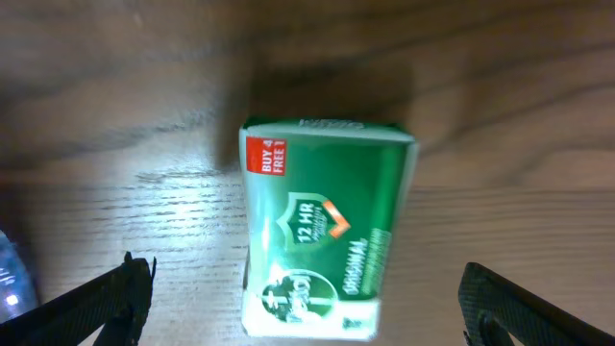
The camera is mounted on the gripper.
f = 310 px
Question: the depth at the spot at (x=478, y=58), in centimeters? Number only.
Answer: 11.0

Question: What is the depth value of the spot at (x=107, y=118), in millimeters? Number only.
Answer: 117

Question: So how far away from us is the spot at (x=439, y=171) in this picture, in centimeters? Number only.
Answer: 12.8

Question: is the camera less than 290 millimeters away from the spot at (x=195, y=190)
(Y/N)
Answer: Y.

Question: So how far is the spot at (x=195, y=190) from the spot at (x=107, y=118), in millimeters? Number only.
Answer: 42

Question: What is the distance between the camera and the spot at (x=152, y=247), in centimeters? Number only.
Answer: 14.0

